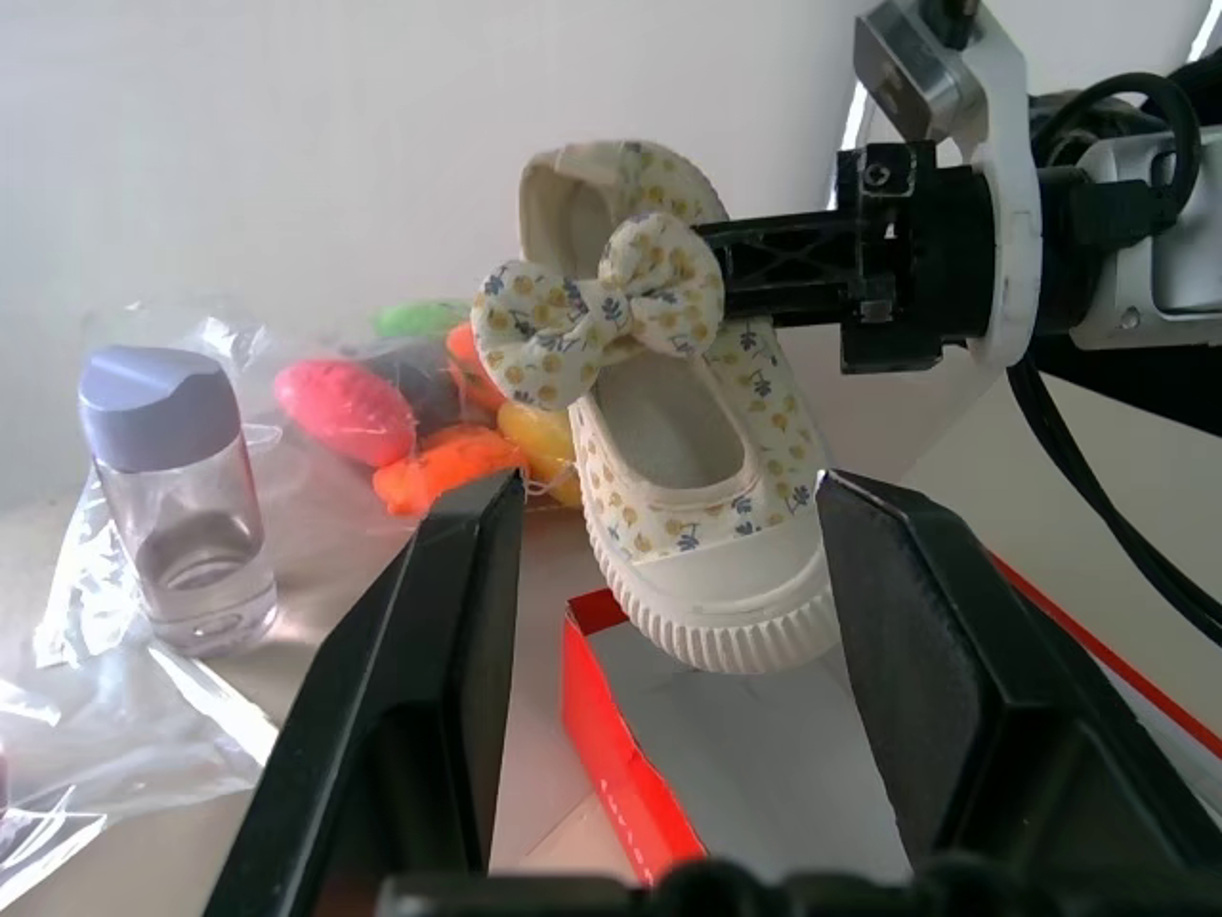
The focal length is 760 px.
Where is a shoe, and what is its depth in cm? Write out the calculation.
Pixel: (701, 463)
Edges: (548, 154), (763, 671)
Size in the image = √((763 - 548)² + (671 - 154)²) = 560 px
Actual size ≈ 15.2 cm
Depth = focal length × actual size / size in the image = 760 × 15.2 / 560 = 20.6 cm
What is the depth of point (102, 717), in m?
0.309
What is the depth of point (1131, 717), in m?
0.062
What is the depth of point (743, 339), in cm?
20.5
